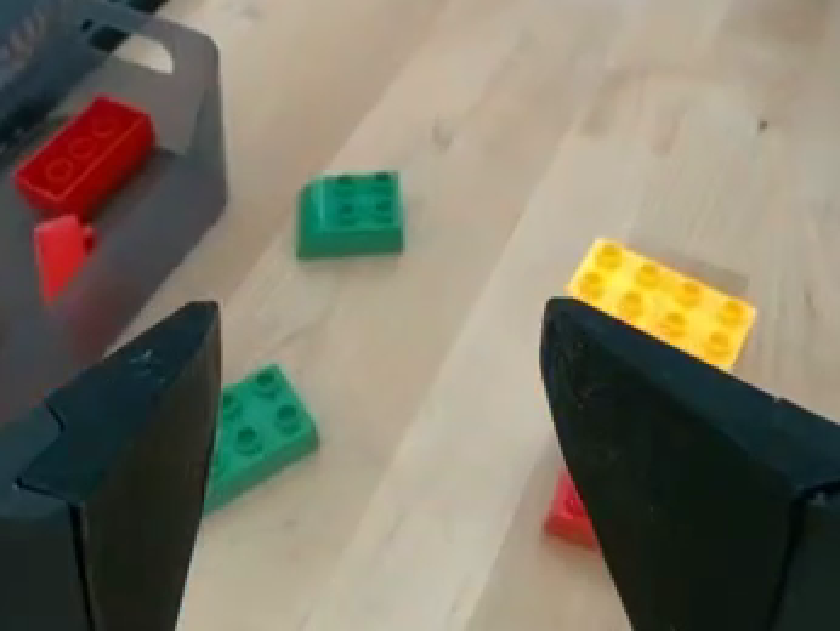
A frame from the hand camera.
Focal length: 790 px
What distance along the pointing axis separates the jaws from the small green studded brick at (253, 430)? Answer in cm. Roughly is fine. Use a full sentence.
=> The forward offset of the small green studded brick at (253, 430) from the gripper's fingertips along the gripper's axis is 14 cm.
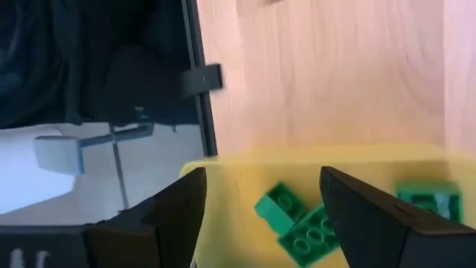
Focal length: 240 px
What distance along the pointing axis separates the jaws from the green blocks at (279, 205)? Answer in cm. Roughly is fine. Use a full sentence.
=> The forward offset of the green blocks at (279, 205) from the gripper's fingertips along the gripper's axis is 8 cm.
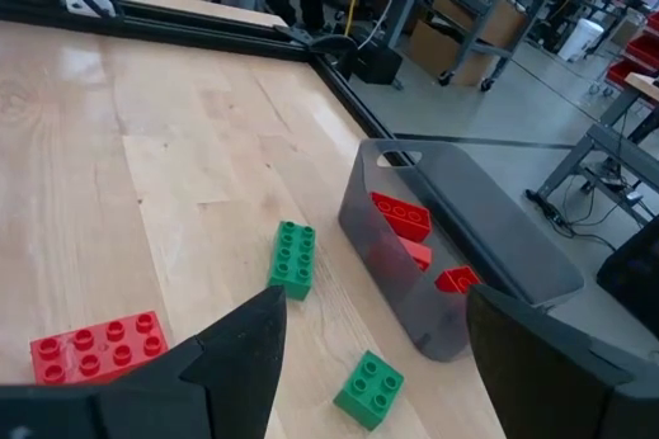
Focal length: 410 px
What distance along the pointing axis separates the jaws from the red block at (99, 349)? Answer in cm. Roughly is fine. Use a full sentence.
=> The forward offset of the red block at (99, 349) from the gripper's fingertips along the gripper's axis is 9 cm.
